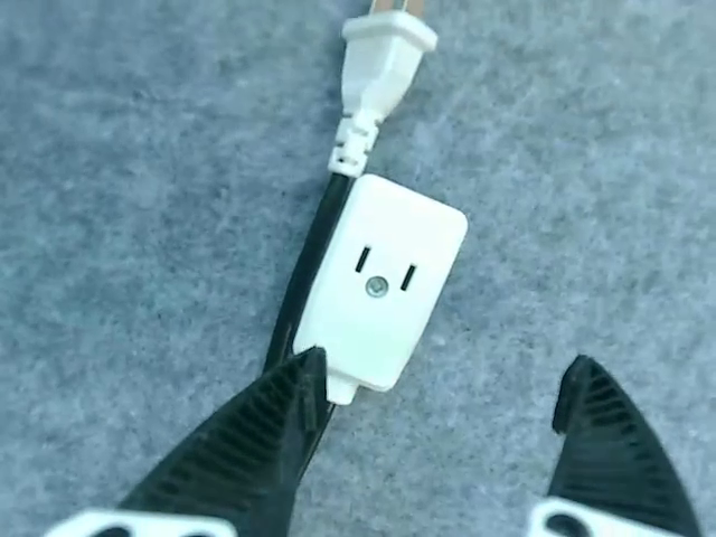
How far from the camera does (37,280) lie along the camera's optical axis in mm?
138

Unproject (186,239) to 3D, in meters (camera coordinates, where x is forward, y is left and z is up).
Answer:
(0.138, 0.051, 0.008)

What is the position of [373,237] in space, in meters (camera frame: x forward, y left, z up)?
(0.120, 0.000, 0.008)

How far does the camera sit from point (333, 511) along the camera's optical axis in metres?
0.147

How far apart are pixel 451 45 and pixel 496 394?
97 mm

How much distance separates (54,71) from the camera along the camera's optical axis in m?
0.133

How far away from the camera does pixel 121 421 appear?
142 mm

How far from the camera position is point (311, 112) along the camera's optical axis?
0.446 ft

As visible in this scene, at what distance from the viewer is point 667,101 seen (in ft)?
0.456

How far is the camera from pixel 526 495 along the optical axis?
5.83 inches

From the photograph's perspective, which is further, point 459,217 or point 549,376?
point 549,376

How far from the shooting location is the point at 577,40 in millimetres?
137

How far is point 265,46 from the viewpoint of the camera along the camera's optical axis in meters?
0.134

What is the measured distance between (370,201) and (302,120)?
0.035m

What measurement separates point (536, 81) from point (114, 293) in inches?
5.07

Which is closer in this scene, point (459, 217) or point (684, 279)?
point (459, 217)

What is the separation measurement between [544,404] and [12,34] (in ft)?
0.579

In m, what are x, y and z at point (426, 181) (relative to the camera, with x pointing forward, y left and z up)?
(0.138, -0.015, 0.024)

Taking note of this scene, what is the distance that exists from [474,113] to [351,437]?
0.319 feet

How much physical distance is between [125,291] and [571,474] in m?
0.118
